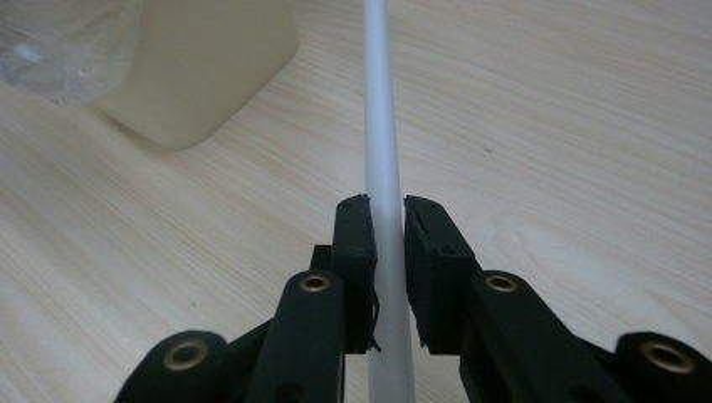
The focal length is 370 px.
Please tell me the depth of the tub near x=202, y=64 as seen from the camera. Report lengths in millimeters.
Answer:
The depth of the tub near x=202, y=64 is 217 mm.
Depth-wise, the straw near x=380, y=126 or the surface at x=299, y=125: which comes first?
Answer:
Of the two, the straw near x=380, y=126 and the surface at x=299, y=125, the one nearest the camera is the straw near x=380, y=126.
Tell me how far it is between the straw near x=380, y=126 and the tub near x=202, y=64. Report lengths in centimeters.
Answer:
The direct distance between the straw near x=380, y=126 and the tub near x=202, y=64 works out to 13.7 cm.
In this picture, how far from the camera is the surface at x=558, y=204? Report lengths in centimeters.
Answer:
The surface at x=558, y=204 has a depth from the camera of 21.4 cm.
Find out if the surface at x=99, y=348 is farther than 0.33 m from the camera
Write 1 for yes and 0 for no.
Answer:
0
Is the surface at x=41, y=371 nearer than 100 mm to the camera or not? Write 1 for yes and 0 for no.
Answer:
0
